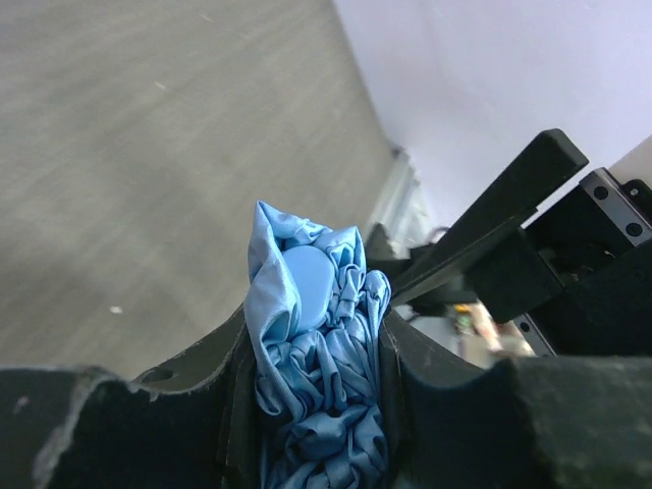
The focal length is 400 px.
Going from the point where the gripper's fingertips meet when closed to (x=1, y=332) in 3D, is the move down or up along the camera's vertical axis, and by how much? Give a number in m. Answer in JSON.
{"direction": "down", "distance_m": 0.028}

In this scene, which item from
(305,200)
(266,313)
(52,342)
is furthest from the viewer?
(305,200)

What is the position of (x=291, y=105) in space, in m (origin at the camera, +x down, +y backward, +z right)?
(-0.162, -0.459, -0.040)

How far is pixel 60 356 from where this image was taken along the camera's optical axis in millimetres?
233

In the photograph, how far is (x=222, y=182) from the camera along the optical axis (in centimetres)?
35.6

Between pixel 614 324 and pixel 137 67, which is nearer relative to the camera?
pixel 614 324

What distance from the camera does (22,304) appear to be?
22.0 cm

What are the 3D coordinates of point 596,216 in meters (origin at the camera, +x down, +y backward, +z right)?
(-0.013, -0.167, 0.114)

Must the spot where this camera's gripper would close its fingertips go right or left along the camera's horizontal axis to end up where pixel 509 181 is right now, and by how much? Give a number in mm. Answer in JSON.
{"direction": "right", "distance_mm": 87}

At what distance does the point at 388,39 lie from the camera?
1.993 feet

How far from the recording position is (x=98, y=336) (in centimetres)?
25.2

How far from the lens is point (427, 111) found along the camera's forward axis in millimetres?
677

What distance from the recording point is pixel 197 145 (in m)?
0.336

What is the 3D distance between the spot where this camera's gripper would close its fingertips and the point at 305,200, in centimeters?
32.0

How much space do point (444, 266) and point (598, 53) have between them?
54.2cm

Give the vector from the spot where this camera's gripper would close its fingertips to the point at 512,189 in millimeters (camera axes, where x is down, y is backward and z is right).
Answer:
(-44, -31, 88)

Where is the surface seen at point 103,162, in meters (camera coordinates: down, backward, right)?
(-0.057, -0.266, -0.150)

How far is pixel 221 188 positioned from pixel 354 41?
393mm

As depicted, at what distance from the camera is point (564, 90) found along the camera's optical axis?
58.4 centimetres

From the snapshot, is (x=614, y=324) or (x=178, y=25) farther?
(x=178, y=25)

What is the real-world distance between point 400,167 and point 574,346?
56.7 centimetres

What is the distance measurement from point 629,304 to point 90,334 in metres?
0.288

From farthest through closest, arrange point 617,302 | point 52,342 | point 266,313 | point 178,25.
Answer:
point 178,25
point 52,342
point 617,302
point 266,313

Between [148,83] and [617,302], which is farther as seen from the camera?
[148,83]

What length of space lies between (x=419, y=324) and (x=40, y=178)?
60.3 cm

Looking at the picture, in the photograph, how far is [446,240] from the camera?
195 millimetres

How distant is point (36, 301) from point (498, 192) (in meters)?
0.255
